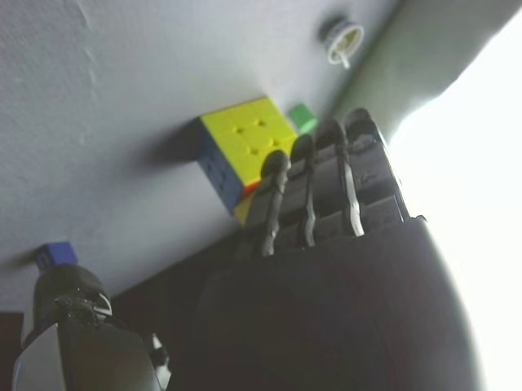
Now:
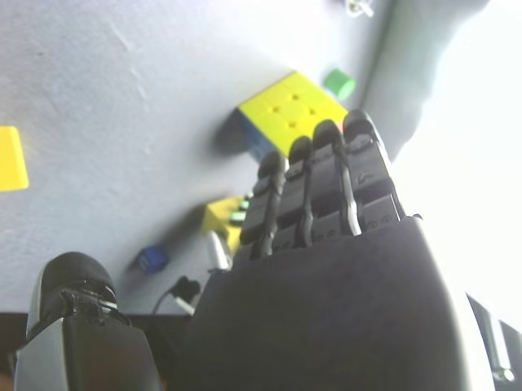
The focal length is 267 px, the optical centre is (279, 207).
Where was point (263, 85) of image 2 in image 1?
[231, 101]
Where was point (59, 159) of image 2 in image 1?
out of view
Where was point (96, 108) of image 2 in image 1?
[28, 82]
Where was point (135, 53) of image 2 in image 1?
[97, 34]
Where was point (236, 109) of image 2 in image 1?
[197, 119]
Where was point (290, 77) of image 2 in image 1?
[260, 101]
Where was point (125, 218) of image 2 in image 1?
[31, 210]
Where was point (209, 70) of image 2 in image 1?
[178, 73]
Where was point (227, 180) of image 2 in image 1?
[168, 186]
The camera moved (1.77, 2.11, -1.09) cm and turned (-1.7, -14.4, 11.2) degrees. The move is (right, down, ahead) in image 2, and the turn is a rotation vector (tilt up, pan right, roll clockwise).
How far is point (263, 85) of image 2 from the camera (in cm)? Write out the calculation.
Match in image 1: (231, 101)
Lens distortion: small
With the camera's turn undone = (231, 101) rotated by (1.7, 14.4, -11.2) degrees = (278, 99)
Disparity in x = 278 - 263 = 15 px
Pixels from centre = 278 - 279 = -1 px
Depth = (focal length * move right - pixels from centre * move ahead) / disparity = (267 * 1.77 - (-1) * (-1.09)) / 15 = (472.59 - 1.09) / 15 = 471.5 / 15 = 31.4 cm
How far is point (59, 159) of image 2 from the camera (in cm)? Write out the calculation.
Match in image 1: out of view, so can't triangulate
Depth by eye ≈ 22.0 cm
